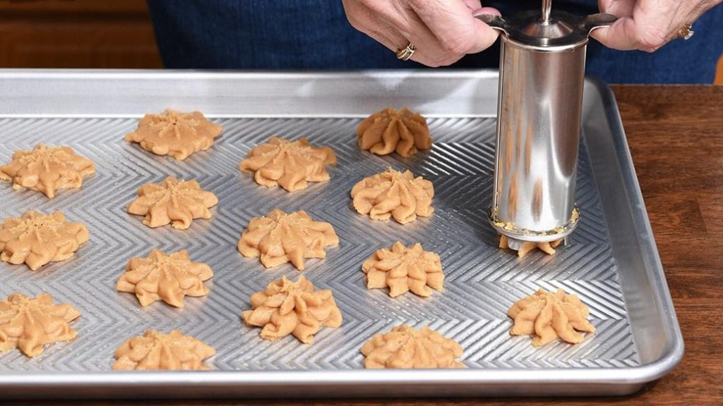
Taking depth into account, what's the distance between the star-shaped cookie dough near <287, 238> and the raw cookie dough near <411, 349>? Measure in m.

about 0.121 meters

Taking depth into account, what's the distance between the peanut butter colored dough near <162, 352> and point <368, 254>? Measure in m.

about 0.144 meters

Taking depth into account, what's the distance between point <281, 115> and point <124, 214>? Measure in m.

about 0.138 meters

